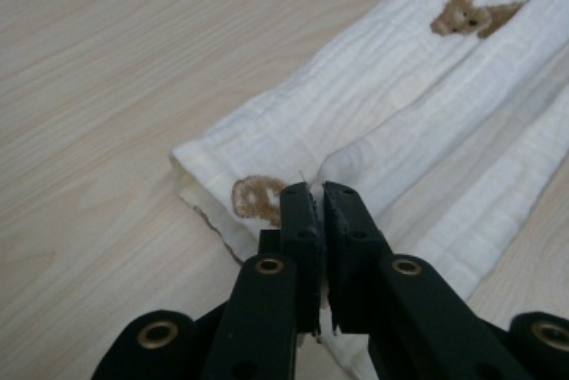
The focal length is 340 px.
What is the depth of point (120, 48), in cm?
22.6
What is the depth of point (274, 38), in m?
0.221
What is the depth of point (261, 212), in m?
0.148
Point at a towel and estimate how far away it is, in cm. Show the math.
Pixel: (422, 116)
Edge pixels: (173, 149), (568, 149)
Apparent size = 568 - 173 = 395 px
Actual size ≈ 19.2 cm
Distance = focal length · actual size / apparent size = 340 · 19.2 / 395 = 16.5 cm
